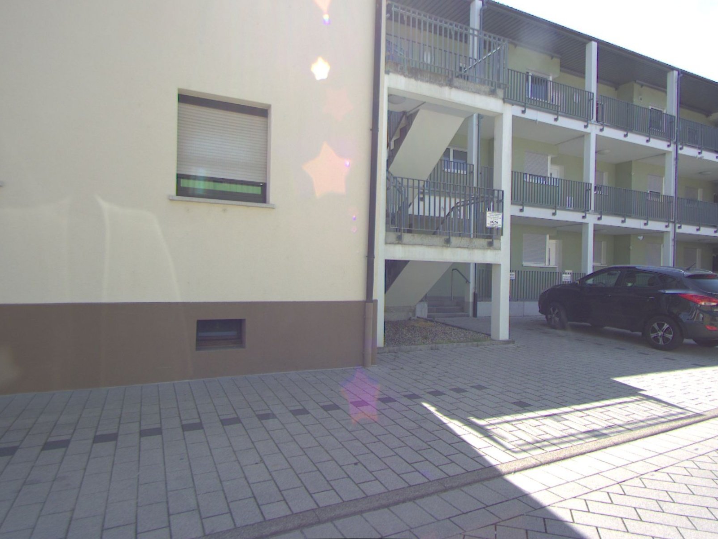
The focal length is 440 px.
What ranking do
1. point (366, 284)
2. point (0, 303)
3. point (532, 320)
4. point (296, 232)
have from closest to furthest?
1. point (0, 303)
2. point (296, 232)
3. point (366, 284)
4. point (532, 320)

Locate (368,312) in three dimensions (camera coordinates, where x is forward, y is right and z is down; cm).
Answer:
(672, 14, 63)

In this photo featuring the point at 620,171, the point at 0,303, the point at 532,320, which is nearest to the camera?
the point at 0,303

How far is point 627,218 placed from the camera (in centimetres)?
1652

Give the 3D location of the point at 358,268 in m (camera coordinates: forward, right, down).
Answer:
(6.75, 0.00, -0.01)

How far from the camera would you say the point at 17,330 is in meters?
4.93

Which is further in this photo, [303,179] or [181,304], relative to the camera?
[303,179]

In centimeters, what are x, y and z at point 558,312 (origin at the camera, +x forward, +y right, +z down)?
(1120, 508, 104)

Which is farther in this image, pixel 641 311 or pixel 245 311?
pixel 641 311

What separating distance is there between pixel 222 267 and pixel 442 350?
3.94 meters

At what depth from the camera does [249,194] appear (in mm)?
6190

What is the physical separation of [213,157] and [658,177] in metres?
21.3

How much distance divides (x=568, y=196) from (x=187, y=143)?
1677 centimetres

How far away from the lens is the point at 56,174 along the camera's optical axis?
5038mm

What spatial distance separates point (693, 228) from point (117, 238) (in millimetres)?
21356

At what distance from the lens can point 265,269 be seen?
6120 millimetres

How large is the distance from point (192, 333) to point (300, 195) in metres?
2.35

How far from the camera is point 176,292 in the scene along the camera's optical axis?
5653mm

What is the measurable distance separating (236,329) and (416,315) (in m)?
5.95

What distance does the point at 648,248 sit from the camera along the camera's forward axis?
1983 centimetres

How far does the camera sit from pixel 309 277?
6.40 metres

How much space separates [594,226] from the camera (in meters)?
17.5
